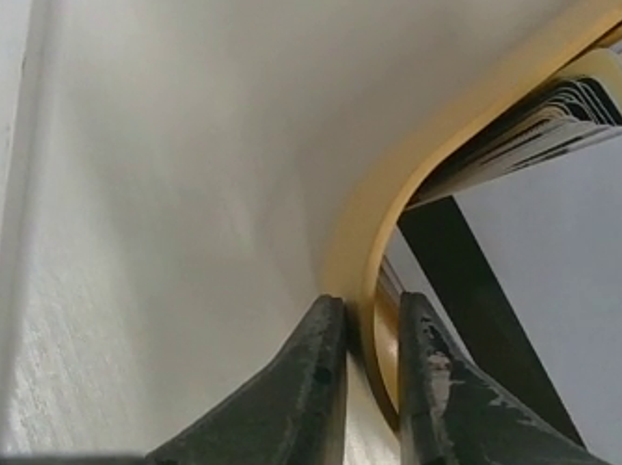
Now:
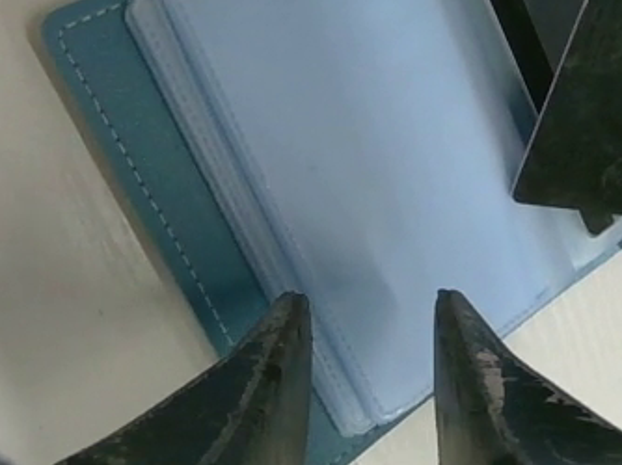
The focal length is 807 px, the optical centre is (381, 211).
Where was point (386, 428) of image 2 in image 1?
out of view
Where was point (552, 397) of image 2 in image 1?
on the gripper
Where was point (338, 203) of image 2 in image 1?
out of view
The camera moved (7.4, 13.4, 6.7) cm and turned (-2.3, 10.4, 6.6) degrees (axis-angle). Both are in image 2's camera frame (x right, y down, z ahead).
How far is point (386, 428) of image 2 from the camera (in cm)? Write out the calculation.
Same point in image 1: out of view, so can't triangulate
Estimated depth ≈ 17.0 cm
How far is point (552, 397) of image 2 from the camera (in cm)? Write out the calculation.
Same point in image 1: it moves with the camera, so can't triangulate
Estimated depth ≈ 9.4 cm
